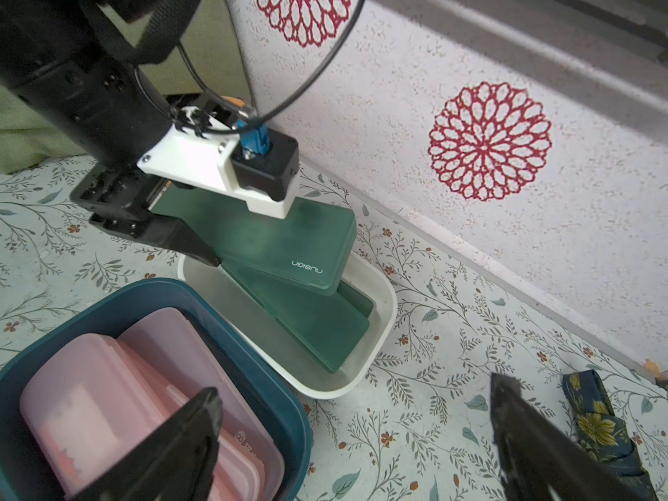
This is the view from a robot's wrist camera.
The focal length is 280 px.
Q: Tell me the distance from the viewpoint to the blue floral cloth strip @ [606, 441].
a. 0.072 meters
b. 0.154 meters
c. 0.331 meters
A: c
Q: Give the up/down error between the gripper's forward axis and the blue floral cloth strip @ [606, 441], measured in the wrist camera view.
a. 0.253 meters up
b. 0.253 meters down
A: b
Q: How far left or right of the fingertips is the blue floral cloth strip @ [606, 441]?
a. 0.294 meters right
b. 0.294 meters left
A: a
